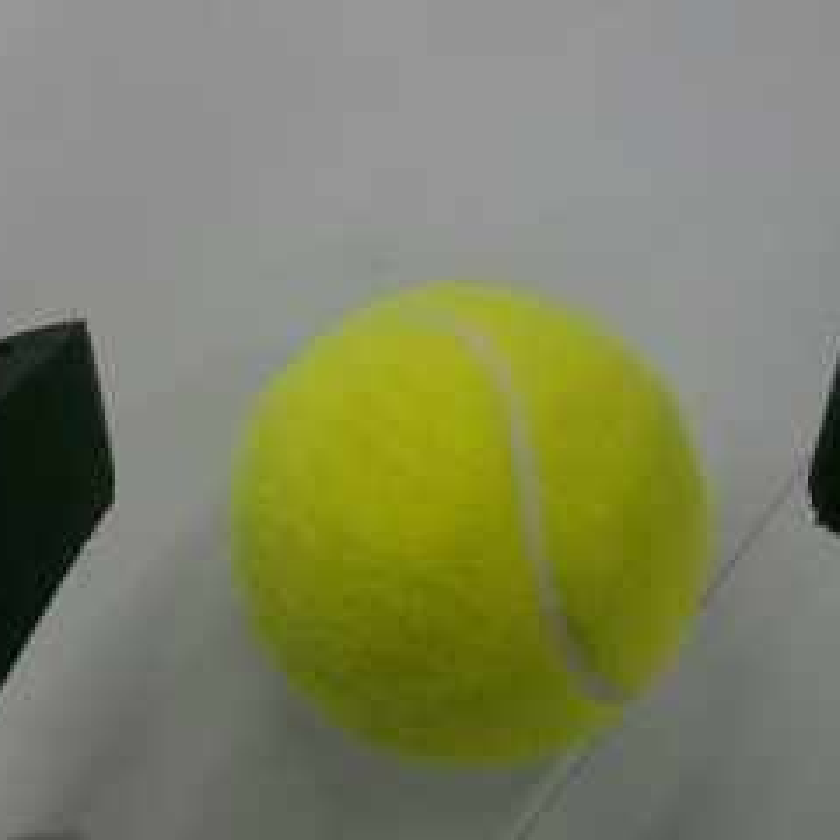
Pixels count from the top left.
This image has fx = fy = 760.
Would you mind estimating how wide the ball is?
5.9cm.

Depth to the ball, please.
8.1cm.

